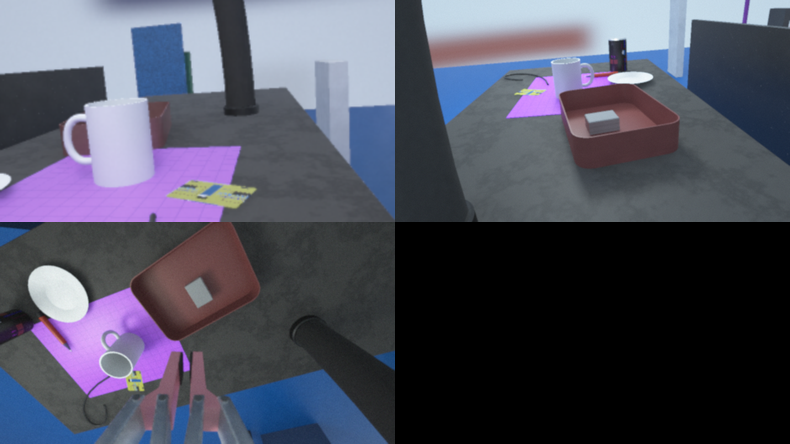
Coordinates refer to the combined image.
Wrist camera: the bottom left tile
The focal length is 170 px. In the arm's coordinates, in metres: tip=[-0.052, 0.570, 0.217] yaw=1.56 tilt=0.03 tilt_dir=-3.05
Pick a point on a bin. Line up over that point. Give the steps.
Bin: pixel (189, 263)
Going straight down, the gripper lands at: (195, 290)
Error right in the image ≈ -0.015 m
Error up in the image ≈ 0.055 m
Image right, in the arm's axes = (cos(yaw), sin(yaw)) = (cos(1.56), sin(1.56)) = (0.011, 1.000)
Image up, in the arm's axes = (-sin(yaw), cos(yaw)) = (-1.000, 0.011)
Move = error right · image right + error up · image up = -0.015 · (0.011, 1.000) + 0.055 · (-1.000, 0.011) = (-0.055, -0.014) m
Target = tip + move = (-0.052, 0.570) + (-0.055, -0.014) = (-0.107, 0.556) m
Distance to move = √((-0.055)² + (-0.014)²) = 0.057 m
Lined up before moving (within 0.02 m)? 0.057 ≥ 0.02, so no
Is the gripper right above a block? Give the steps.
Block: pixel (198, 291)
Going straight down, the gripper lands at: (195, 290)
Error right in the image ≈ 0.008 m
Error up in the image ≈ -0.004 m
Image right, in the arm's axes = (cos(yaw), sin(yaw)) = (cos(1.56), sin(1.56)) = (0.011, 1.000)
Image up, in the arm's axes = (-sin(yaw), cos(yaw)) = (-1.000, 0.011)
Move = error right · image right + error up · image up = 0.008 · (0.011, 1.000) + (-0.004) · (-1.000, 0.011) = (0.004, 0.008) m
Target = tip + move = (-0.052, 0.570) + (0.004, 0.008) = (-0.048, 0.578) m
Distance to move = √(0.004² + 0.008²) = 0.009 m
Lined up (within 0.02 m)? 0.009 < 0.02, so yes
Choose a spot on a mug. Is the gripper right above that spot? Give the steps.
Mug: pixel (124, 348)
Going straight down, the gripper lands at: (195, 290)
Error right in the image ≈ -0.173 m
Error up in the image ≈ -0.134 m
Image right, in the arm's axes = (cos(yaw), sin(yaw)) = (cos(1.56), sin(1.56)) = (0.011, 1.000)
Image up, in the arm's axes = (-sin(yaw), cos(yaw)) = (-1.000, 0.011)
Move = error right · image right + error up · image up = -0.173 · (0.011, 1.000) + (-0.134) · (-1.000, 0.011) = (0.132, -0.174) m
Target = tip + move = (-0.052, 0.570) + (0.132, -0.174) = (0.080, 0.396) m
Distance to move = √(0.132² + (-0.174)²) = 0.218 m
Lined up (within 0.02 m)? 0.218 ≥ 0.02, so no
